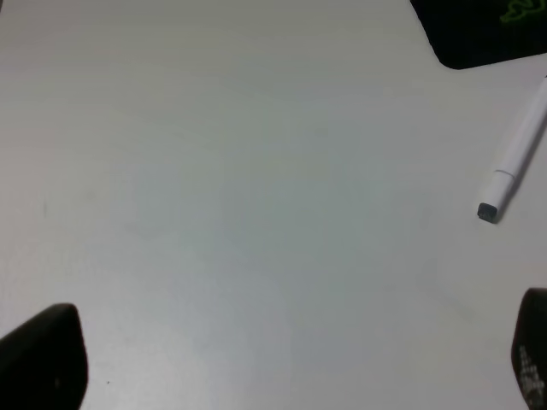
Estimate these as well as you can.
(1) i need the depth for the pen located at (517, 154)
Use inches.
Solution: 16.0in.
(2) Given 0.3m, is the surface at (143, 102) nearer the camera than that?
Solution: No.
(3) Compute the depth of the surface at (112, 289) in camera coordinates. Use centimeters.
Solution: Approximately 36.8cm.
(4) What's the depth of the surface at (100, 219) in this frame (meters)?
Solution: Roughly 0.400m.
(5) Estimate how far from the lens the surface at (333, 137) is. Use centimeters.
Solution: Somewhere near 42.7cm.
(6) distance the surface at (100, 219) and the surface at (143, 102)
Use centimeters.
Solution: Just about 12.0cm.
